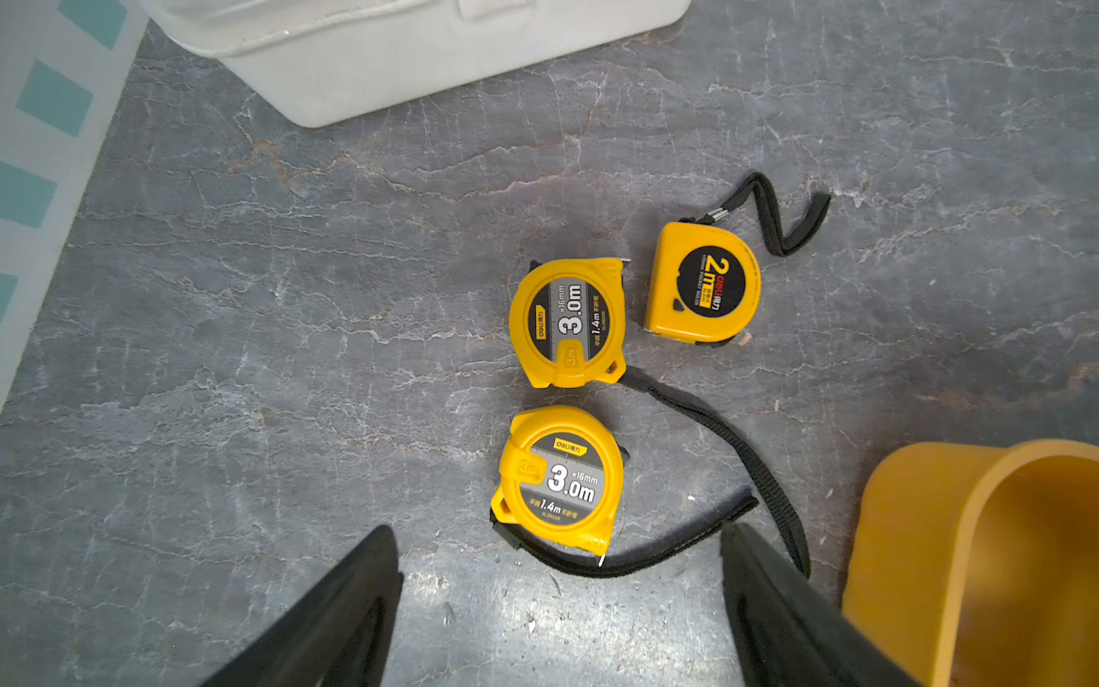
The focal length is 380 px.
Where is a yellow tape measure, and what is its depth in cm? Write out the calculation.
Pixel: (558, 492)
Opposite edges: (502, 457), (621, 491)
Span in pixels = sqrt((621 - 502)**2 + (491 - 457)**2) = 124 px
Real span ~ 5.8 cm
Distance from the camera = focal length * real span / span in pixels = 380 * 5.8 / 124 = 17.8 cm
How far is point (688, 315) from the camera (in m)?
0.196
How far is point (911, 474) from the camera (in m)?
0.183
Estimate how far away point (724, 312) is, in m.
0.195
